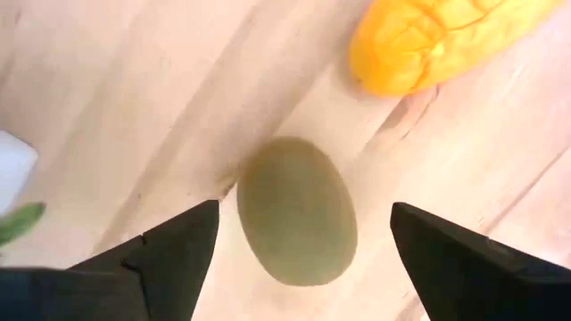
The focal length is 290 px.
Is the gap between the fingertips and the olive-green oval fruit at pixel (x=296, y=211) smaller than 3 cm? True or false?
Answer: True
